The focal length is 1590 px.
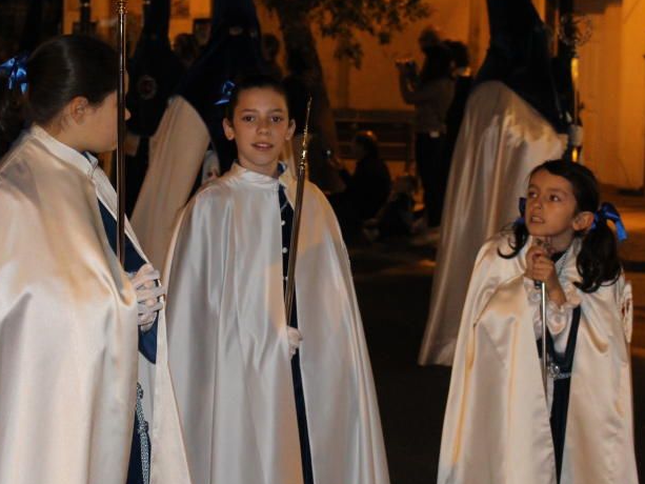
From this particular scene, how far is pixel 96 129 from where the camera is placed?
421 centimetres

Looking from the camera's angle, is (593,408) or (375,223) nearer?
(593,408)

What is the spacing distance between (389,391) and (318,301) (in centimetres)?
386

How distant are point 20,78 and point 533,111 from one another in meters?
6.07

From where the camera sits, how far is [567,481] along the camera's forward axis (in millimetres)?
5352

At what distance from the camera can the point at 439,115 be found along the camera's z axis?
16.0m

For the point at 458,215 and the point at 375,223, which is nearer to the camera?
the point at 458,215

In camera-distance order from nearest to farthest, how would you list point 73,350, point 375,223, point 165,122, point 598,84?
1. point 73,350
2. point 165,122
3. point 375,223
4. point 598,84

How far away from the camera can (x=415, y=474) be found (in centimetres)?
736

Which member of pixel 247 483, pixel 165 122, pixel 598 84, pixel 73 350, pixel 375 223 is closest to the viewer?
pixel 73 350

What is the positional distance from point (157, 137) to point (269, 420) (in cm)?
495

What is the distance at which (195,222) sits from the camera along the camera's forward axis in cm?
527

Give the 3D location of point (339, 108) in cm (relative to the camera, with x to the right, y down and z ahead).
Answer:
(26, -202, 2411)

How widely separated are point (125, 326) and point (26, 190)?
1.39 feet

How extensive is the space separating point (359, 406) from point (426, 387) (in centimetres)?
398

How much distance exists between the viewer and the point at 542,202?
5.27 metres

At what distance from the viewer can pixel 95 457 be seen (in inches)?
161

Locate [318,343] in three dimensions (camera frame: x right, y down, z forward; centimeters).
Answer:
(-1, 34, 533)

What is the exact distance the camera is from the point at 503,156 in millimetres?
9889

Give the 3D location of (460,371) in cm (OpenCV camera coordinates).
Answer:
(47, 44, 543)

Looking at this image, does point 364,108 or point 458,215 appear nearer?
point 458,215

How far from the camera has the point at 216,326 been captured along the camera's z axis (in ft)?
17.1

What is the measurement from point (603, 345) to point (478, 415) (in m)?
0.48
